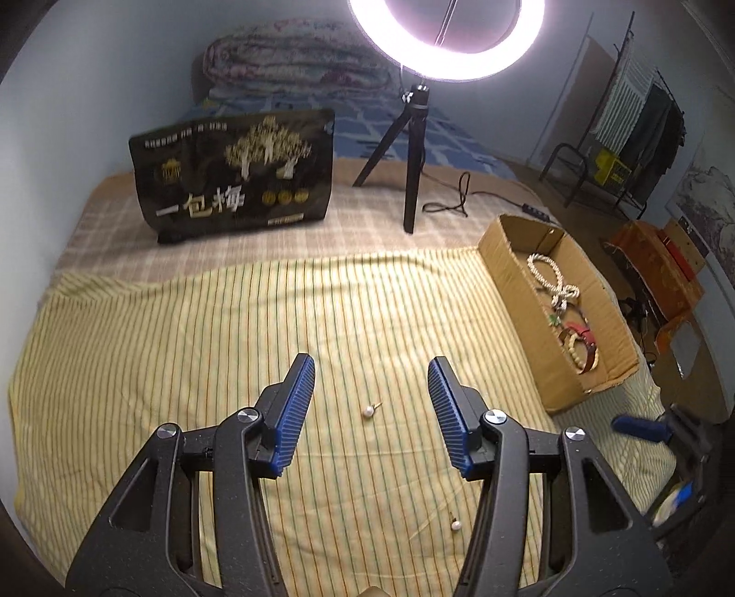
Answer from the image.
If I'm looking through this camera, how far away is the spot at pixel column 257, row 158, in mm? Don't use digits.

two hundred seventy millimetres

what's the gap in depth from the spot at pixel column 302, row 158 to the spot at pixel column 186, row 84
Give it in mm. Don't use digits.

three hundred fourteen millimetres

Does the camera see the spot at pixel column 480, row 90 from a shorter distance than the spot at pixel column 487, row 347?

no

Check whether the distance from the camera to the spot at pixel column 268, row 255 is below 600 millimetres.

yes

From where this photo was taken, how far away is the spot at pixel column 204, row 248, in mm? Don't use digits.

two hundred ninety-four millimetres

If you measured straight from the spot at pixel column 268, row 255 to the spot at pixel column 302, row 158 with a ruler, what would you get, in mm? Don't use digits.

one hundred eighteen millimetres

